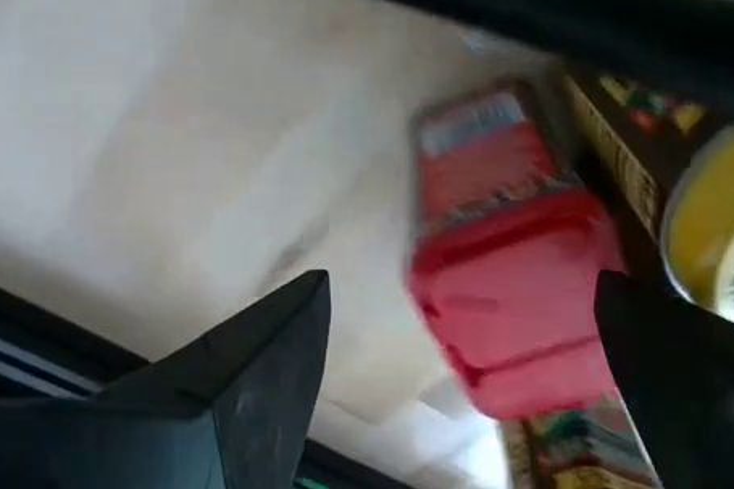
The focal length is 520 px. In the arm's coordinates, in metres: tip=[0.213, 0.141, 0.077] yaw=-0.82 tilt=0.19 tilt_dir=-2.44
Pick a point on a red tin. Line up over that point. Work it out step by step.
Red tin: pixel (512, 273)
Spot straight below the gripper: (463, 269)
Error right in the image ≈ 0.011 m
Error up in the image ≈ 0.000 m
Image right, in the arm's axes = (cos(yaw), sin(yaw)) = (cos(-0.82), sin(-0.82)) = (0.682, -0.731)
Image up, in the arm's axes = (-sin(yaw), cos(yaw)) = (0.731, 0.682)
Move = error right × image right + error up × image up = 0.011 × (0.682, -0.731) + 0.000 × (0.731, 0.682) = (0.008, -0.008) m
Target = tip + move = (0.213, 0.141) + (0.008, -0.008) = (0.221, 0.133) m
Length of the move = √(0.008² + (-0.008)²) = 0.011 m
Lined up before the move (within 0.02 m)? 0.011 < 0.02, so yes
